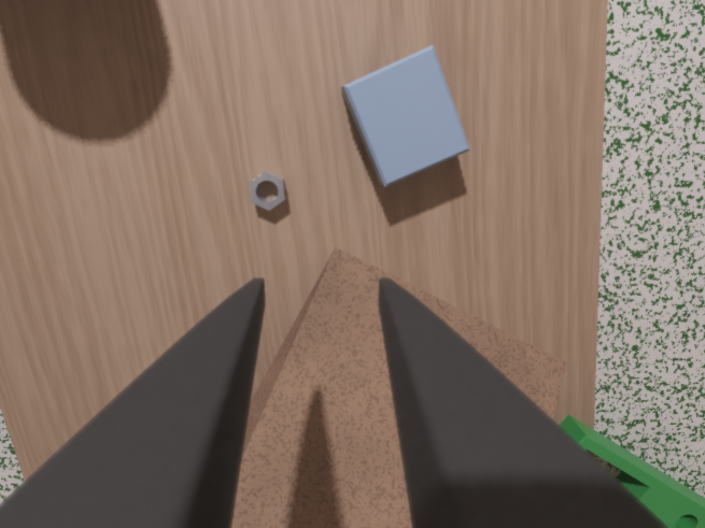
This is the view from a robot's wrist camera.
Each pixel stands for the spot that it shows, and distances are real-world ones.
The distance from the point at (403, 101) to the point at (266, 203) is 0.08 metres.
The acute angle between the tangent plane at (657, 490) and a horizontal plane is 0°.
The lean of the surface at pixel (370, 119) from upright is 90°.
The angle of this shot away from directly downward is 18°.
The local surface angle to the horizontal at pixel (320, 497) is 30°.
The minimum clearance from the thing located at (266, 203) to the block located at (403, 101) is 0.04 metres.
